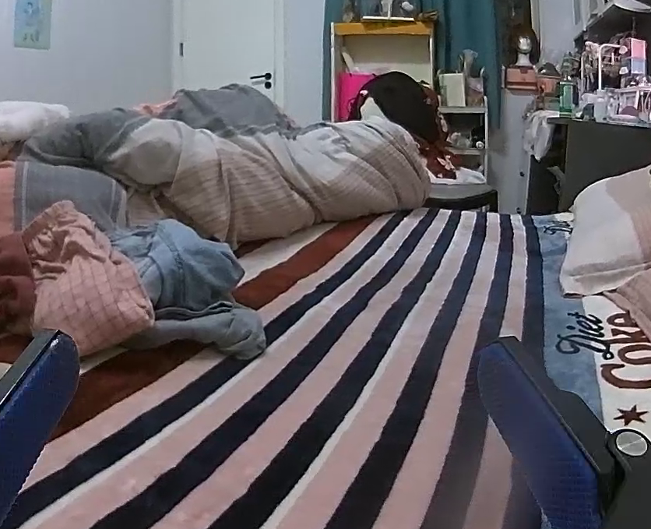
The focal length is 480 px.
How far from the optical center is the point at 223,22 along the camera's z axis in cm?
322.3

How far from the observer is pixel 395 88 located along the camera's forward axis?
205.1 cm

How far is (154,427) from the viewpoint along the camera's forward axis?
416 mm

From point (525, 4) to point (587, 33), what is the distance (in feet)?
2.047

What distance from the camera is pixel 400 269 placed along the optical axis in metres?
0.902

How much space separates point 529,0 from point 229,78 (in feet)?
7.351

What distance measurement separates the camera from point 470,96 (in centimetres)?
263.4

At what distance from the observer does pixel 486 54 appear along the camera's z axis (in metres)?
2.596

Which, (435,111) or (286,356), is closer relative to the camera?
(286,356)

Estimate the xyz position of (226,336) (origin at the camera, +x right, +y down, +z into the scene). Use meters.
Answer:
(-0.115, 0.087, 0.559)

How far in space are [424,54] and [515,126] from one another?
0.738 m

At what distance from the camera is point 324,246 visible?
1.016 metres

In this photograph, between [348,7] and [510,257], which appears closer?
[510,257]

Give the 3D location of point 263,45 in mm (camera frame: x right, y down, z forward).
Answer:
(-429, -1572, 3180)

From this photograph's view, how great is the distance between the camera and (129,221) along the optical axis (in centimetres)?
82.7

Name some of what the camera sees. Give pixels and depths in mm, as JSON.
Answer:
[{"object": "bare striped blanket", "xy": [286, 447], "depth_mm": 411}]

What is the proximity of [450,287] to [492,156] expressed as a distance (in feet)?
7.699
